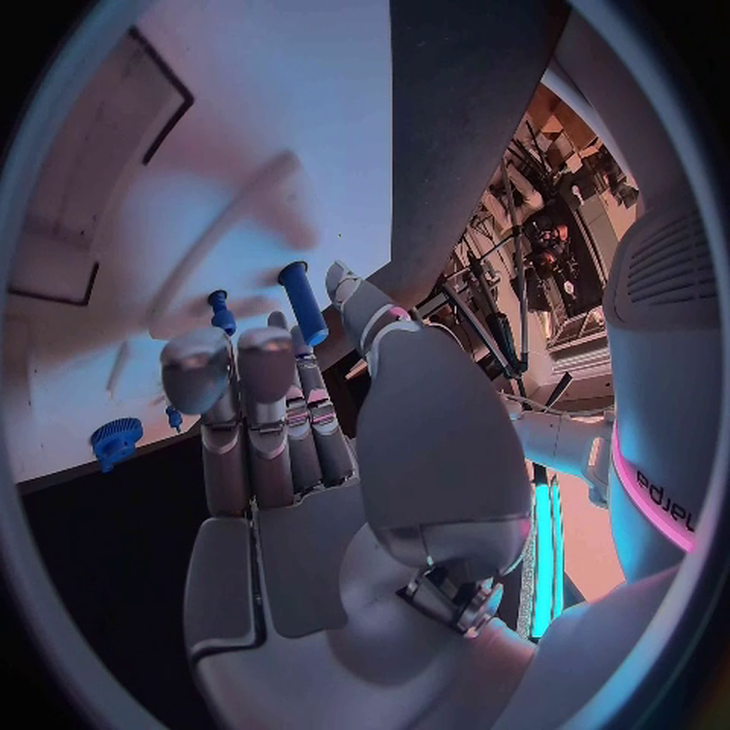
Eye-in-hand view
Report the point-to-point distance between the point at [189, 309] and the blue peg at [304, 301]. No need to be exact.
7 centimeters.

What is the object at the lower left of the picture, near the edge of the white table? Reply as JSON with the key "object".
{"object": "blue gear-like part with a ridged edge"}

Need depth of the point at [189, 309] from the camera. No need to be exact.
9 centimeters.

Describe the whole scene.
A grey robotic hand reaches toward a pale tabletop with several blue parts on it, seen through a round wide-angle view. Black L-shaped marks are on the table, and a cluttered room with stands and equipment is visible to the right. The scene is lit in pink and blue tones.

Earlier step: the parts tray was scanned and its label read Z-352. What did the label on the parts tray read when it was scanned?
The label on the parts tray read Z-352.

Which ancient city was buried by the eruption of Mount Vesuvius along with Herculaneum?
Pompeii

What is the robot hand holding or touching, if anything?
It doesn't appear to be holding anything

